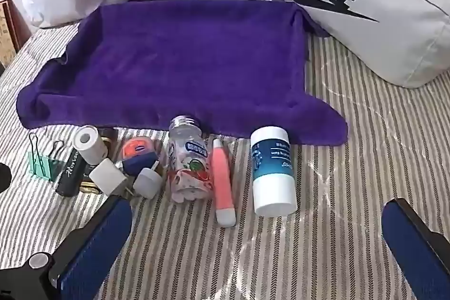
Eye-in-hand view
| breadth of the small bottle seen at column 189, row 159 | 1.4 inches |
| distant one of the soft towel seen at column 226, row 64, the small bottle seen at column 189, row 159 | The soft towel |
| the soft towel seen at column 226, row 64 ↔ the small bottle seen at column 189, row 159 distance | 6.2 inches |
